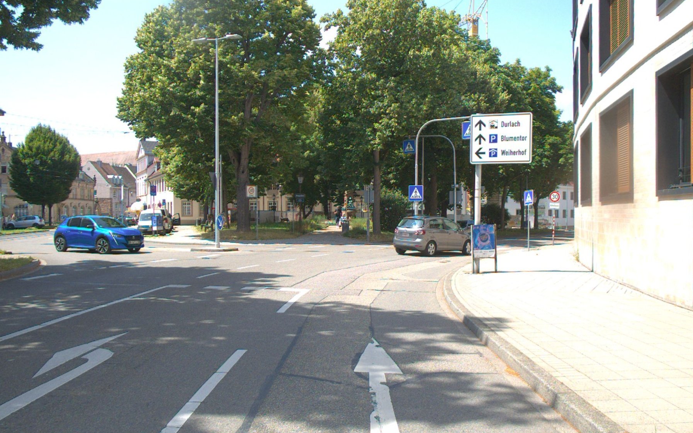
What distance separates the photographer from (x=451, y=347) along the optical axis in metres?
7.61

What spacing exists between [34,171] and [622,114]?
248 feet

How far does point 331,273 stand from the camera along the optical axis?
57.1 feet

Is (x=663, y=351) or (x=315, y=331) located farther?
(x=315, y=331)

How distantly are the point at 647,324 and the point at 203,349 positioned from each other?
18.7ft

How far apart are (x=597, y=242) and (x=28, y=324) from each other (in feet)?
43.3

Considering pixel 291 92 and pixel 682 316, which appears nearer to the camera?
pixel 682 316

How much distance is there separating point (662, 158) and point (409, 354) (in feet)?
21.0

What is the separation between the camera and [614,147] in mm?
15035

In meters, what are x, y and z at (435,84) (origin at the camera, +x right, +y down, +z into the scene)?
(5.60, -7.88, 39.08)

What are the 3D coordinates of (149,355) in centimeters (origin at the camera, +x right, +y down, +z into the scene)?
(-220, 149, 699)

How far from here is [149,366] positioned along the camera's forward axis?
654cm

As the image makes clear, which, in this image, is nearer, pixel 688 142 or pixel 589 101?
pixel 688 142

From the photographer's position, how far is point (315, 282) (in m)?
15.1

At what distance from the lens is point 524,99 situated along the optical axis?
6456cm

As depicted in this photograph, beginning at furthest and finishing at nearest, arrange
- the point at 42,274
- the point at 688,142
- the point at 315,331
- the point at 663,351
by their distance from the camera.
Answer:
the point at 42,274 > the point at 688,142 > the point at 315,331 > the point at 663,351

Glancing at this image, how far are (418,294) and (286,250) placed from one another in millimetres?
15736

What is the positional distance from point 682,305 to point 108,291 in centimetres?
1068

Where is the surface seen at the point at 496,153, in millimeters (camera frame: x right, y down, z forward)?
(4016, -1610, 16639)

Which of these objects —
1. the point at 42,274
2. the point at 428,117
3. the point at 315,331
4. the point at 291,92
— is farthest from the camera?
the point at 291,92

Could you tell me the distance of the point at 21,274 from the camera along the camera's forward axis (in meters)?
15.7

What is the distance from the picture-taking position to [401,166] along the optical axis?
157 feet

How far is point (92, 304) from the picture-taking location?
10.8 metres
